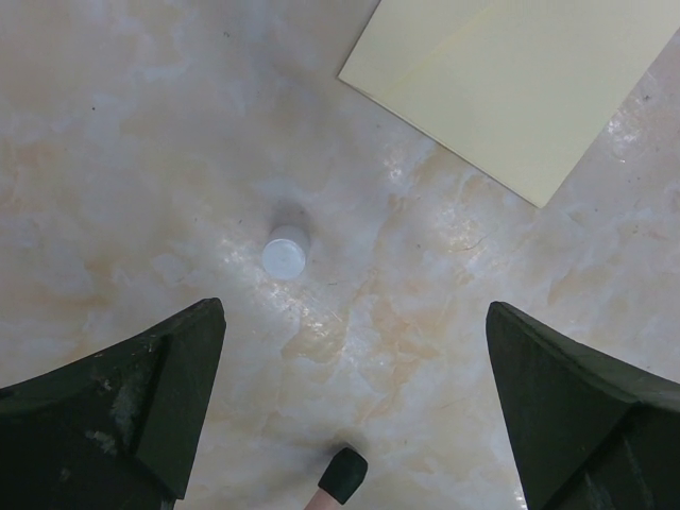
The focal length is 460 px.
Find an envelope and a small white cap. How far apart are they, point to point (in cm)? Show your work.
Envelope: at (508, 74), depth ≈ 19.3 cm
Small white cap: at (286, 249), depth ≈ 19.8 cm
Offset across the image ≈ 12.0 cm
Depth offset = 19.8 - 19.3 = 0.5 cm
Straight-line distance = √(offset across the image² + depth offset²) = √(12.0² + 0.5²) = 12.0 cm
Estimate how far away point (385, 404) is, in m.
0.249
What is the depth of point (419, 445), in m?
0.259
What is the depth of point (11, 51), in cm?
18.8
